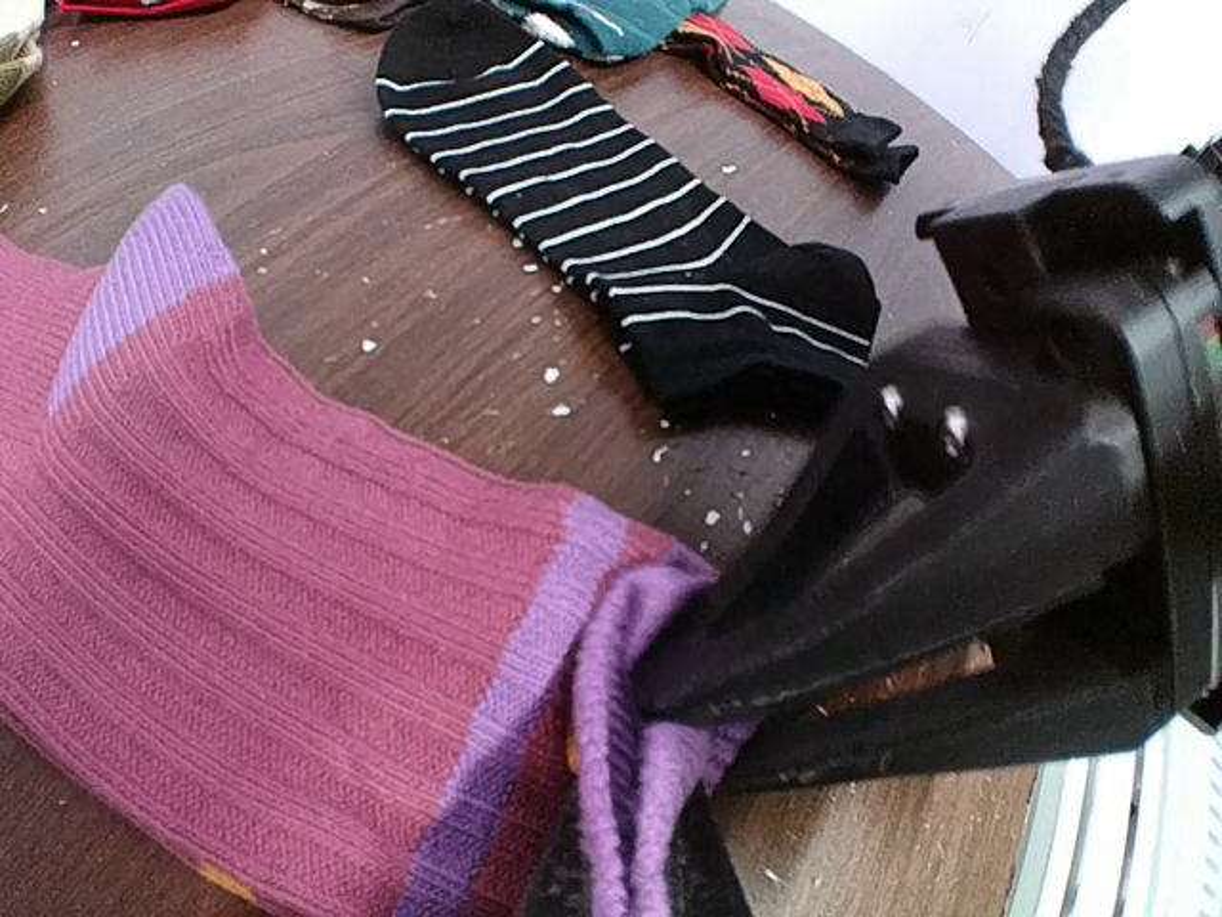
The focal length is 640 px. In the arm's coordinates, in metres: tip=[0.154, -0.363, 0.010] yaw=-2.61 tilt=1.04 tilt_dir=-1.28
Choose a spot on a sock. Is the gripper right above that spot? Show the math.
Sock: at (732, 319)
Where the gripper would land: (634, 806)
Error right in the picture ≈ 0.026 m
Error up in the picture ≈ 0.116 m
Picture right, in the arm's axes = (cos(yaw), sin(yaw)) = (cos(-2.61), sin(-2.61)) = (-0.862, -0.507)
Picture up, in the arm's axes = (-sin(yaw), cos(yaw)) = (0.507, -0.862)
Move = error right × picture right + error up × picture up = 0.026 × (-0.862, -0.507) + 0.116 × (0.507, -0.862) = (0.036, -0.113) m
Goal = tip + move = (0.154, -0.363) + (0.036, -0.113) = (0.190, -0.476) m
Length of the move = √(0.036² + (-0.113)²) = 0.119 m
Lined up (within 0.02 m)? 0.119 ≥ 0.02, so no
